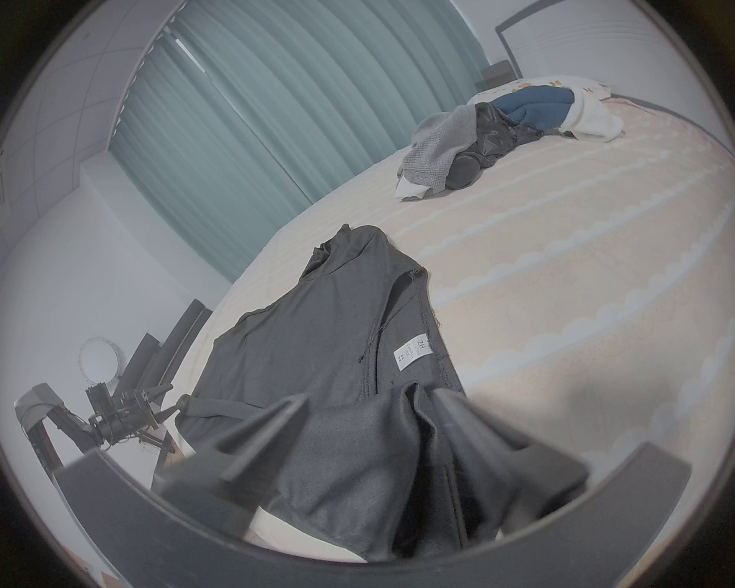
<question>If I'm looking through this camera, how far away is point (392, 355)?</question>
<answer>6.4 in.</answer>
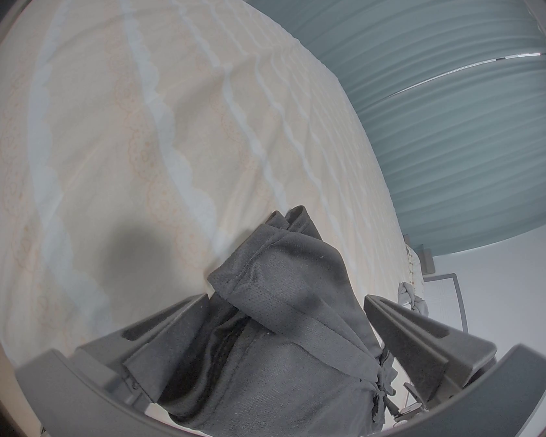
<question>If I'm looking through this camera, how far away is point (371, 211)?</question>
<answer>16.4 in.</answer>
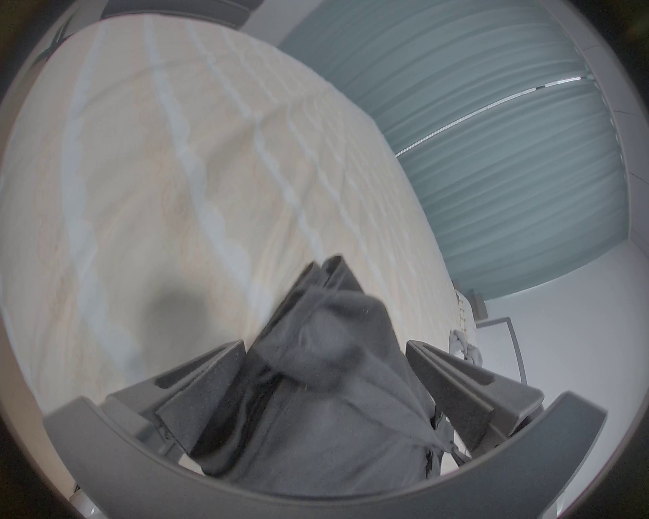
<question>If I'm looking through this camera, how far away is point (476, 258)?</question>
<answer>51.3 in.</answer>
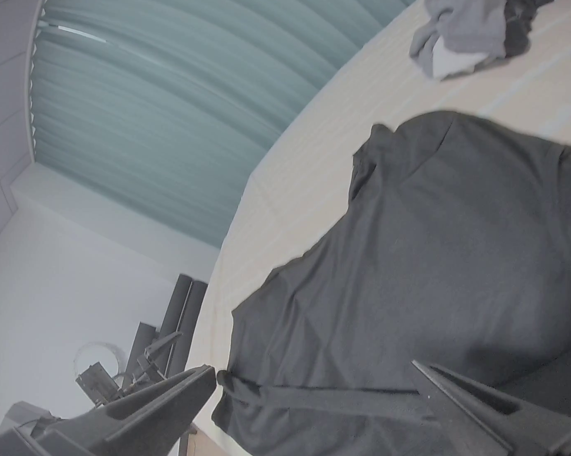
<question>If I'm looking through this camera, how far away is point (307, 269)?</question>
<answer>12.0 in.</answer>
